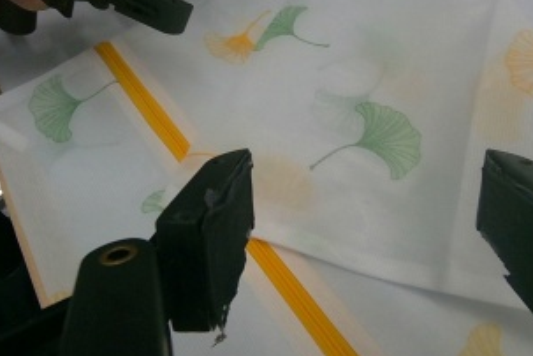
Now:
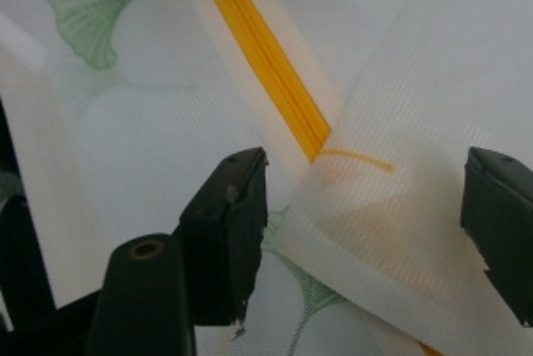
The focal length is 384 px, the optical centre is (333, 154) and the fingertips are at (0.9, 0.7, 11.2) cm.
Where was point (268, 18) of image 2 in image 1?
[158, 99]
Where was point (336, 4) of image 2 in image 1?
[198, 87]
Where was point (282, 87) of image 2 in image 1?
[165, 131]
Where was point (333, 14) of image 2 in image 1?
[195, 92]
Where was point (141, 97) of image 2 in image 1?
[86, 152]
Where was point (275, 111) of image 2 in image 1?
[161, 144]
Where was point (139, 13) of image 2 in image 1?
[85, 108]
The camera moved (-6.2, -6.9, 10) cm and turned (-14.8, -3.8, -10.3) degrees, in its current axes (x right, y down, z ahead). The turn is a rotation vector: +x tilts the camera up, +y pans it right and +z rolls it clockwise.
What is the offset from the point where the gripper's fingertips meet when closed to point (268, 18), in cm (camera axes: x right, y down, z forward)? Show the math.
Same point in image 1: (158, 99)
Lens distortion: small
Corrected for the turn = (158, 99) rotated by (14.8, 3.8, 10.3) degrees = (197, -36)
Disparity in x = 197 - 268 = -71 px
Pixels from centre = 197 - 333 = -136 px
Depth = (focal length · move right - pixels from centre · move ahead) / disparity = (384 · (-6.2) - (-136) · 10) / (-71) = (-2380.8 - (-1360)) / (-71) = -1020.8 / (-71) = 14.4 cm
Right of the camera = (x - centre x) · depth / focal length = (268 - 333) · 14.4 / 384 = -2.4 cm
Down from the camera = (y - centre y) · depth / focal length = (18 - 154) · 14.4 / 384 = -5.1 cm
From the fingertips = (right, down, depth) - fingertips = (-2.4, -5.1, 14.4) - (0.9, 0.7, 11.2) = (-3.3, -5.8, 3.2) cm
Is that point where the fingertips would close? no
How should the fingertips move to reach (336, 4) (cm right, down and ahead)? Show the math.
Same point in image 1: (198, 87)
Lens distortion: small
Corrected for the turn = (198, 87) rotated by (14.8, 3.8, 10.3) degrees = (239, -43)
Disparity in x = 239 - 336 = -97 px
Pixels from centre = 239 - 333 = -94 px
Depth = (focal length · move right - pixels from centre · move ahead) / disparity = (384 · (-6.2) - (-94) · 10) / (-97) = (-2380.8 - (-940)) / (-97) = -1440.8 / (-97) = 14.9 cm
Right of the camera = (x - centre x) · depth / focal length = (336 - 333) · 14.9 / 384 = 0.1 cm
Down from the camera = (y - centre y) · depth / focal length = (4 - 154) · 14.9 / 384 = -5.8 cm
From the fingertips = (right, down, depth) - fingertips = (0.1, -5.8, 14.9) - (0.9, 0.7, 11.2) = (-0.8, -6.5, 3.7) cm
Is that point where the fingertips would close? no
